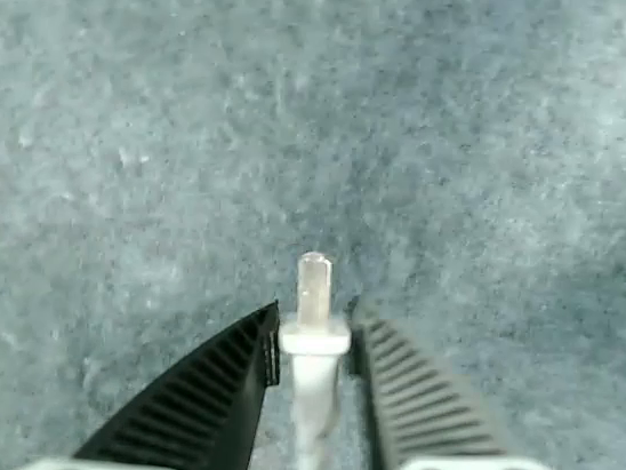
The distance between the lens and the white two-prong plug located at 314,339 is 0.120 metres.
The distance separating the white two-prong plug located at 314,339 and the spot at pixel 185,377 is roughly 0.032 metres.
The range from the camera to the spot at pixel 452,414 is 0.087 metres.
